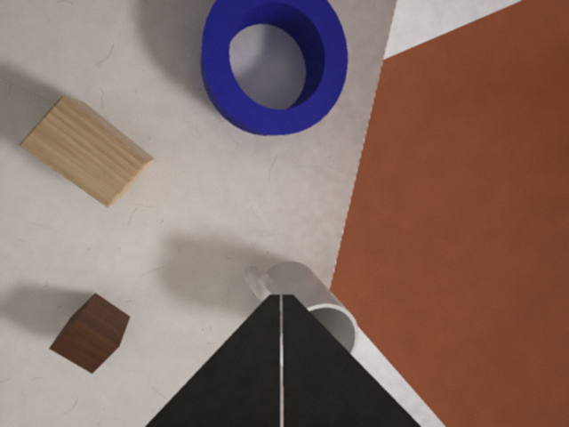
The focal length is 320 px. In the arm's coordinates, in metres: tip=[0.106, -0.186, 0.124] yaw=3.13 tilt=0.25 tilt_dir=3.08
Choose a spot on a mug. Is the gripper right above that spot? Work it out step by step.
Mug: at (308, 294)
Spot straight below the gripper: (231, 212)
Error right in the picture ≈ 0.054 m
Error up in the picture ≈ -0.056 m
Picture right, in the arm's axes = (cos(yaw), sin(yaw)) = (cos(3.13), sin(3.13)) = (-1.000, 0.012)
Picture up, in the arm's axes = (-sin(yaw), cos(yaw)) = (-0.012, -1.000)
Move = error right · picture right + error up · picture up = 0.054 · (-1.000, 0.012) + (-0.056) · (-0.012, -1.000) = (-0.053, 0.057) m
Target = tip + move = (0.106, -0.186) + (-0.053, 0.057) = (0.053, -0.129) m
Length of the move = √((-0.053)² + 0.057²) = 0.078 m
Lined up (within 0.02 m)? 0.078 ≥ 0.02, so no
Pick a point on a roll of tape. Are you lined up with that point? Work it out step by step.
Roll of tape: at (313, 44)
Spot straight below the gripper: (231, 212)
Error right in the picture ≈ 0.070 m
Error up in the picture ≈ 0.147 m
Picture right, in the arm's axes = (cos(yaw), sin(yaw)) = (cos(3.13), sin(3.13)) = (-1.000, 0.012)
Picture up, in the arm's axes = (-sin(yaw), cos(yaw)) = (-0.012, -1.000)
Move = error right · picture right + error up · picture up = 0.070 · (-1.000, 0.012) + 0.147 · (-0.012, -1.000) = (-0.072, -0.146) m
Target = tip + move = (0.106, -0.186) + (-0.072, -0.146) = (0.034, -0.332) m
Length of the move = √((-0.072)² + (-0.146)²) = 0.163 m
Lined up (within 0.02 m)? 0.163 ≥ 0.02, so no
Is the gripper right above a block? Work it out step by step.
Block: at (87, 150)
Spot straight below the gripper: (231, 212)
Error right in the picture ≈ -0.104 m
Error up in the picture ≈ 0.062 m
Picture right, in the arm's axes = (cos(yaw), sin(yaw)) = (cos(3.13), sin(3.13)) = (-1.000, 0.012)
Picture up, in the arm's axes = (-sin(yaw), cos(yaw)) = (-0.012, -1.000)
Move = error right · picture right + error up · picture up = -0.104 · (-1.000, 0.012) + 0.062 · (-0.012, -1.000) = (0.103, -0.063) m
Target = tip + move = (0.106, -0.186) + (0.103, -0.063) = (0.209, -0.249) m
Length of the move = √(0.103² + (-0.063)²) = 0.121 m
Lined up (within 0.02 m)? 0.121 ≥ 0.02, so no
